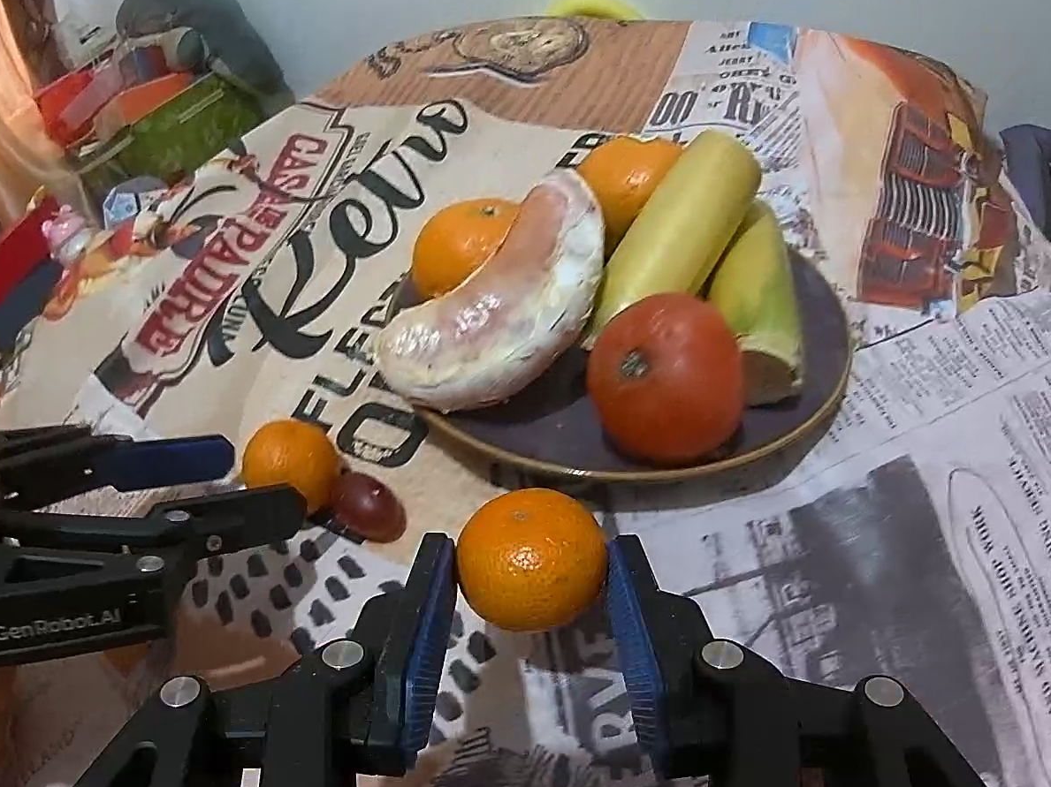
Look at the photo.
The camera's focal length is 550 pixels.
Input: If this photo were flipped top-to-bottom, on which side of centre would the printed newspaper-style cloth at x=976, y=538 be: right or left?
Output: right
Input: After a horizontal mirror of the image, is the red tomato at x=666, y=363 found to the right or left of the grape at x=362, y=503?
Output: left
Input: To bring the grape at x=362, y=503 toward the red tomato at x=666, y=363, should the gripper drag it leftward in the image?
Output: no
